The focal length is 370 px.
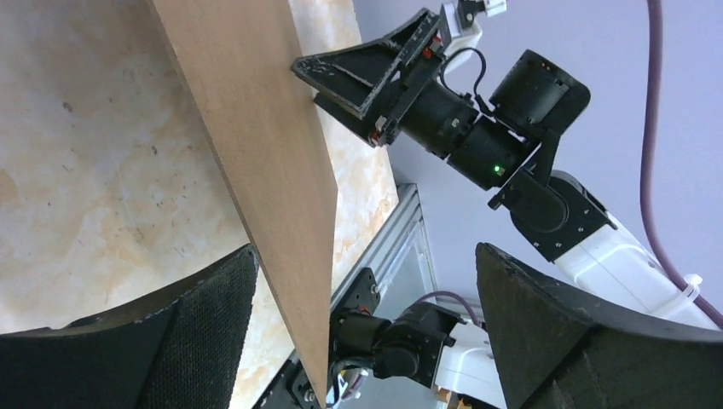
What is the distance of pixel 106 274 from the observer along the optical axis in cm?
24.1

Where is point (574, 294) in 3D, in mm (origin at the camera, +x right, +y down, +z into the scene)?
(52, 23, 92)

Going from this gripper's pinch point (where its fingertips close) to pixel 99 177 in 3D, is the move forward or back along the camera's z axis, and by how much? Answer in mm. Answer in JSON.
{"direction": "forward", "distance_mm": 86}

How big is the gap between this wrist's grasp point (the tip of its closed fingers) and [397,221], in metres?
0.481

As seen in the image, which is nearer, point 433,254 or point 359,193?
point 359,193

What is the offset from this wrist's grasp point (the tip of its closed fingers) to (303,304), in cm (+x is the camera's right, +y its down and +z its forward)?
(-3.5, 3.5, 4.9)

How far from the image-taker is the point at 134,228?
0.839 ft

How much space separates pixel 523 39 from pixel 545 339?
49.5cm

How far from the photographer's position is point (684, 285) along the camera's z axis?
29.0 centimetres

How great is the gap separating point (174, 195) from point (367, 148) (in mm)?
300

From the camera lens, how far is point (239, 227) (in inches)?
13.14

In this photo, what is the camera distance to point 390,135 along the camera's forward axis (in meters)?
0.350

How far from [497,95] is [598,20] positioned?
0.781 ft

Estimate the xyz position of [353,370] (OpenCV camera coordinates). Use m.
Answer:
(-0.020, 0.231, 0.511)

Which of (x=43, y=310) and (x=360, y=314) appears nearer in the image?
(x=43, y=310)

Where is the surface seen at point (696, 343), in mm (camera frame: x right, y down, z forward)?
(44, 19, 49)

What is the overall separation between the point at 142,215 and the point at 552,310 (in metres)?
0.269

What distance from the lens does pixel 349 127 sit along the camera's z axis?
1.335 ft

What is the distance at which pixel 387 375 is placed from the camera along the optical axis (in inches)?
15.86

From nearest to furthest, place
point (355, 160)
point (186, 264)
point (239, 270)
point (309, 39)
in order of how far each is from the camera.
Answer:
point (239, 270) < point (186, 264) < point (309, 39) < point (355, 160)

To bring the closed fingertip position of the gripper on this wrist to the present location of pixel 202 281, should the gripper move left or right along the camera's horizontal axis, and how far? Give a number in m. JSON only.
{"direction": "left", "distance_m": 0.045}

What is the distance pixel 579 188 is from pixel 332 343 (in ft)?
1.061

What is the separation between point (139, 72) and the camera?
25.3 centimetres

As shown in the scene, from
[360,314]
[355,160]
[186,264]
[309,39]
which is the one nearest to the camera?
[186,264]

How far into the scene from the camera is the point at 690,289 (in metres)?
0.287

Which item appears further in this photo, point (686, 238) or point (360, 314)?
point (686, 238)
